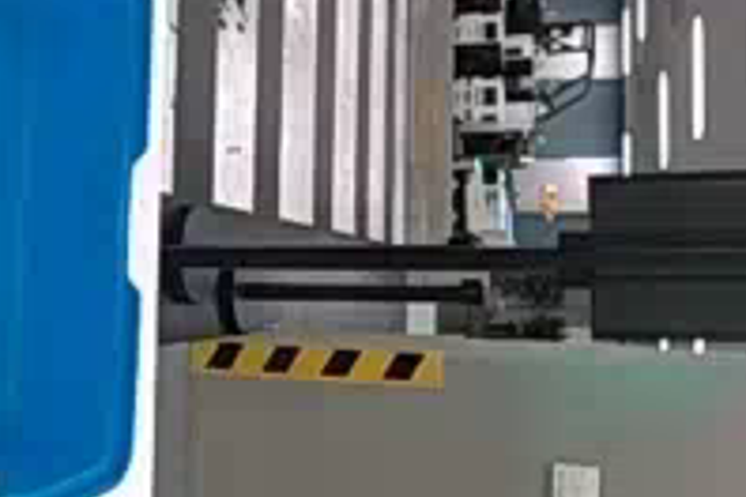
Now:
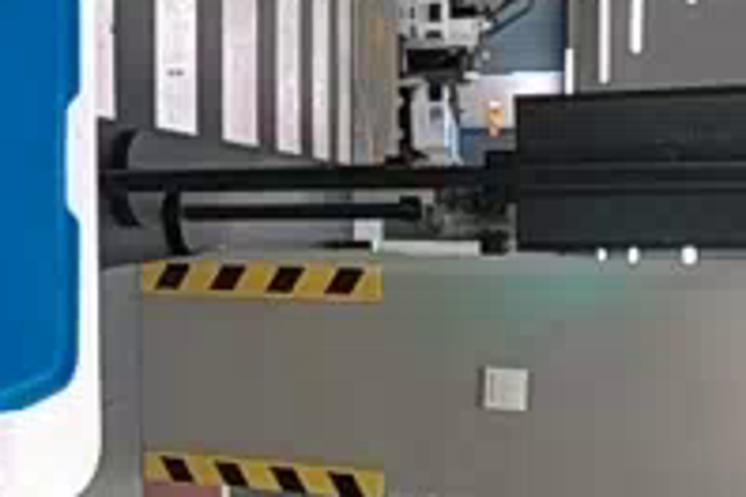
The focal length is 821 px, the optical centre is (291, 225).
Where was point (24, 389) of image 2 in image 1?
[71, 488]
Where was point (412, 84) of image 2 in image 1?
[467, 167]
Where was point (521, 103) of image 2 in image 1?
[595, 183]
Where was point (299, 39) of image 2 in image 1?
[356, 120]
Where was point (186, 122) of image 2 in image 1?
[242, 199]
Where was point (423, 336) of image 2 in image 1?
[487, 428]
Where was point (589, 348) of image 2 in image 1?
[668, 446]
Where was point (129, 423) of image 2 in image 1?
out of view
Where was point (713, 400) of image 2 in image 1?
out of view
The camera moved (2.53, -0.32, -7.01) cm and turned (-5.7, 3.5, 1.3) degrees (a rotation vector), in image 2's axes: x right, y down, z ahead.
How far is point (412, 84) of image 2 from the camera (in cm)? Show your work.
Same point in image 1: (467, 167)
Lens distortion: small
With the camera's turn undone = (467, 167) rotated by (5.7, -3.5, -1.3) degrees = (415, 82)
Shift in x = 415 − 412 = 3 px, too small to triangulate
Depth ≈ 965.6 cm
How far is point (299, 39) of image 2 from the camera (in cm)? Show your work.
Same point in image 1: (356, 120)
Lens distortion: small
With the camera's turn undone = (356, 120) rotated by (5.7, -3.5, -1.3) degrees = (303, 35)
Shift in x = 303 − 299 = 4 px, too small to triangulate
Depth ≈ 491.1 cm
